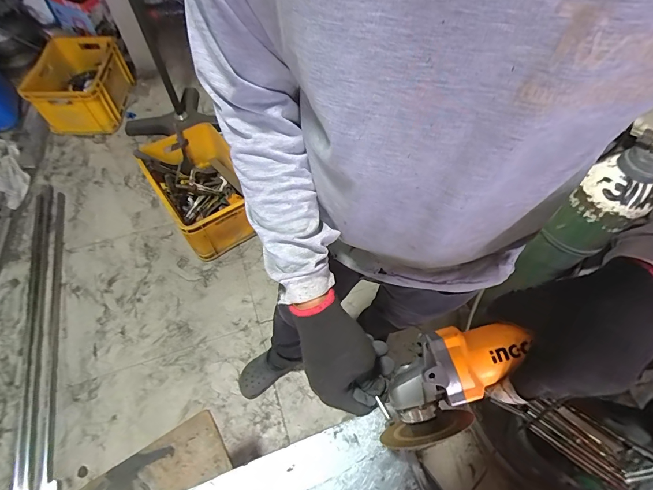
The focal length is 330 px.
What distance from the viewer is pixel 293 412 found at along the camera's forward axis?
1.20m

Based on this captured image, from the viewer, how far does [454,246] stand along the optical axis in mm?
347

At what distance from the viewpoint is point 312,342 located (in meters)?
0.37

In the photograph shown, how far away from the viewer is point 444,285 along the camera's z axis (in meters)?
0.47

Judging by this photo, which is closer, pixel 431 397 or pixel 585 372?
pixel 585 372

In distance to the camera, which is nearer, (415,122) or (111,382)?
(415,122)

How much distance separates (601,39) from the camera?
15.4 cm

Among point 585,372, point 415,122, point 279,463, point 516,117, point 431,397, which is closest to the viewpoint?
point 516,117

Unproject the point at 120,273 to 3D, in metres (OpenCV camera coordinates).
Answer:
(-0.912, 0.124, 1.474)

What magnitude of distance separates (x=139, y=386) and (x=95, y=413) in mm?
154

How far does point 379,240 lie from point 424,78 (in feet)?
0.67

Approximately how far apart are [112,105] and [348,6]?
227.4 cm

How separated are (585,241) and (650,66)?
0.80 meters

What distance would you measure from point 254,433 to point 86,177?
62.43 inches

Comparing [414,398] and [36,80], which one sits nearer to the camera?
[414,398]

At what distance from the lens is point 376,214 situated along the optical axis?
13.00 inches

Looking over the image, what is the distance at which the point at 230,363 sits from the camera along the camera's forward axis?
4.208 ft

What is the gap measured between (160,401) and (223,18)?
130.7 centimetres

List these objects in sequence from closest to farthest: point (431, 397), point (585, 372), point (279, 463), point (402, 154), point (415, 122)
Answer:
point (415, 122) → point (402, 154) → point (585, 372) → point (431, 397) → point (279, 463)

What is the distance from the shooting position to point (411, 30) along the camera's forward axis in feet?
0.59

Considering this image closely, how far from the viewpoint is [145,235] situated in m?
1.58

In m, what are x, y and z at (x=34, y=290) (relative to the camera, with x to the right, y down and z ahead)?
(-1.242, 0.193, 1.416)

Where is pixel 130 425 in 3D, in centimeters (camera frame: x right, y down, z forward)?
(-67.5, 62.1, 114.3)
